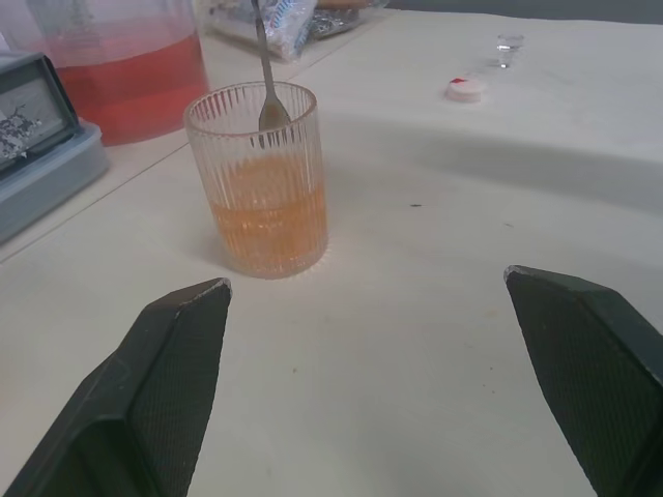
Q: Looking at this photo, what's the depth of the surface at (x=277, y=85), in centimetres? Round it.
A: ~23 cm.
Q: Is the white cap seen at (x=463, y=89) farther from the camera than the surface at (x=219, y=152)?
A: Yes.
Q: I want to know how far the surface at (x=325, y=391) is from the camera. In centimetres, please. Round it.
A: ~18 cm.
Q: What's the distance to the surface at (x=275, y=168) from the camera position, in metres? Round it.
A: ~0.20 m.
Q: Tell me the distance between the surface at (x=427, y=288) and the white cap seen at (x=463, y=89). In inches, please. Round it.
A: ~11 in.
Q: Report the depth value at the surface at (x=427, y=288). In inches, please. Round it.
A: ~9 in.
